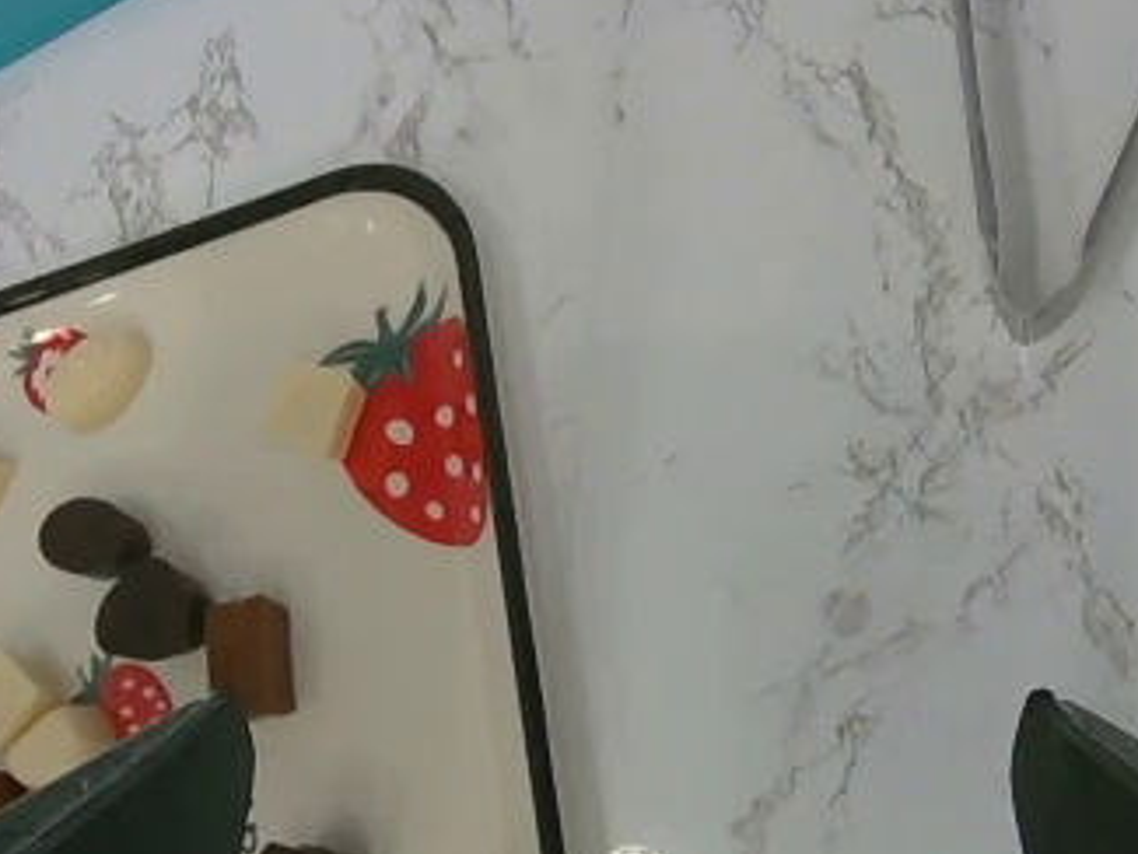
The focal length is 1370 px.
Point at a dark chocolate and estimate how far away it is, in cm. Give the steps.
Position in the image: (92, 540)
Endpoints: (40, 537), (148, 537)
Apparent size = 148 − 40 = 108 px
Actual size ≈ 3.5 cm
Depth = focal length × actual size ÷ apparent size = 1370 × 3.5 ÷ 108 = 44.4 cm
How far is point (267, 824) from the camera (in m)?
0.398
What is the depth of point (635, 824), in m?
0.368
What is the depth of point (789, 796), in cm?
35.7
